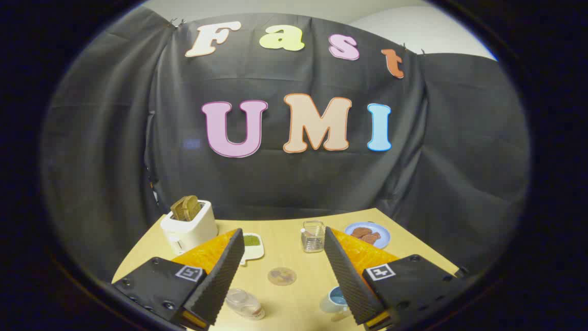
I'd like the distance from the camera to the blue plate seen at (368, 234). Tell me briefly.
About 56.3 centimeters.
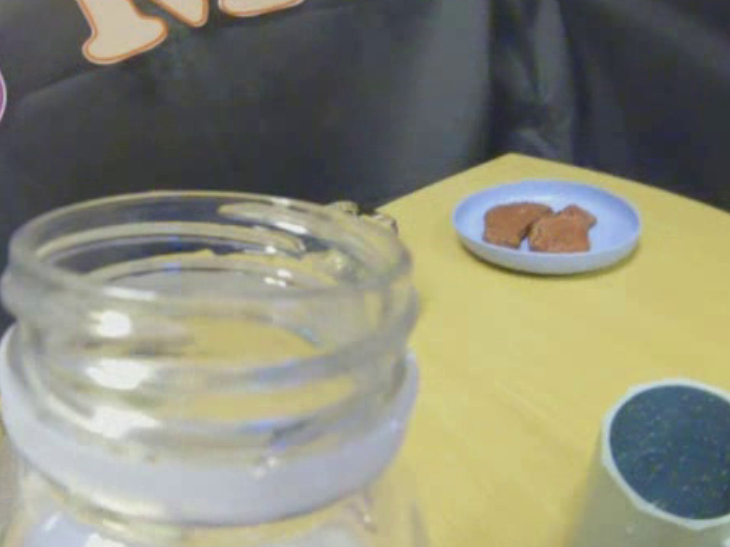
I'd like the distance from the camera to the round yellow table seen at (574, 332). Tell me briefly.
About 40.6 centimeters.
